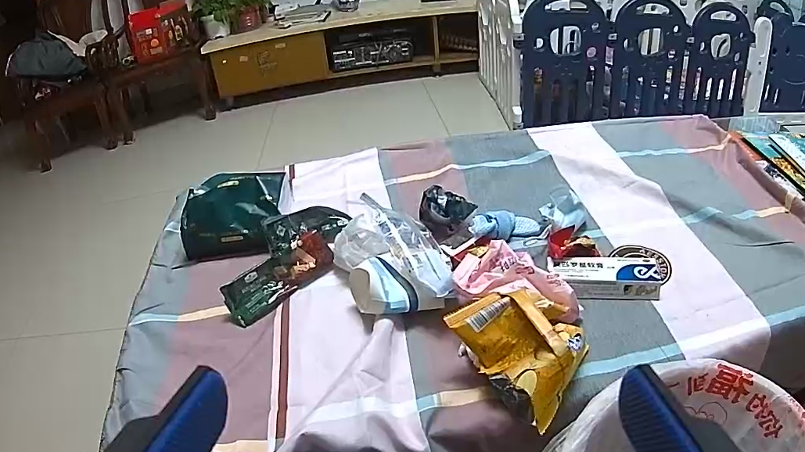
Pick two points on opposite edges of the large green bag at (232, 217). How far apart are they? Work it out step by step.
Actual span ≈ 11.0 cm
Opposite edges: (231, 173), (233, 255)
Span in pixels = √((233 − 231)² + (255 − 173)²) = 82 px
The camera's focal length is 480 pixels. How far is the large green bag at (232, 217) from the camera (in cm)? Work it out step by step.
Distance from the camera = focal length × actual span ÷ span in pixels = 480 × 11.0 ÷ 82 = 64.4 cm
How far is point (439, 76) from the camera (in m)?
2.54
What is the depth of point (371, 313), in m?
0.50
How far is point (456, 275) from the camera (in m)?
0.50
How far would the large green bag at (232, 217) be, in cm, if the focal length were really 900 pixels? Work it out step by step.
Distance from the camera = focal length × actual span ÷ span in pixels = 900 × 11.0 ÷ 82 = 120.7 cm
